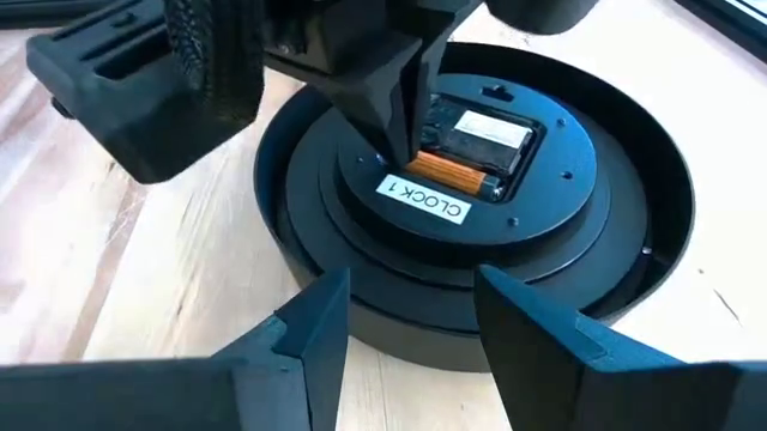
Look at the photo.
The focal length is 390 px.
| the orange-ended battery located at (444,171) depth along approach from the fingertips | 7 cm |
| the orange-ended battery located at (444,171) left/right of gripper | right |
